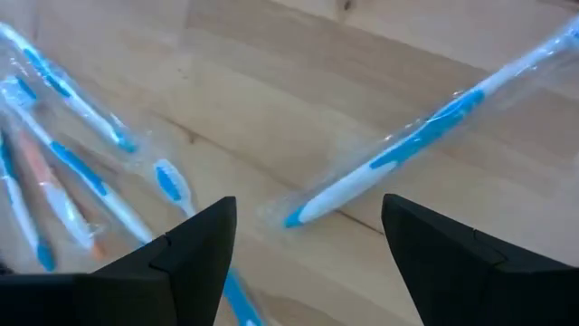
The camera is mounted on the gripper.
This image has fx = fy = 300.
What is the distance between the camera and the blue-and-white toothbrush at 39,244, in cm? 24.6
If I want the fingers aimed exactly at the blue-and-white toothbrush at 39,244, how do I shift them without going forward, in cm? 21.9 left, 9.7 down
